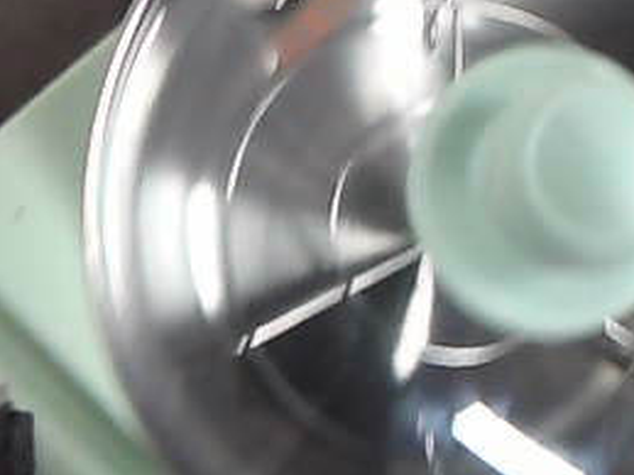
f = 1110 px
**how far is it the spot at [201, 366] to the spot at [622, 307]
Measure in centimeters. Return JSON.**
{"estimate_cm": 8.0}

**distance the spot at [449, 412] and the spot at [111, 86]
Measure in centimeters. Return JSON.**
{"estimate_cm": 9.8}

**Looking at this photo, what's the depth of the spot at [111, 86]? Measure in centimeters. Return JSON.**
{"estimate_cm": 20.0}

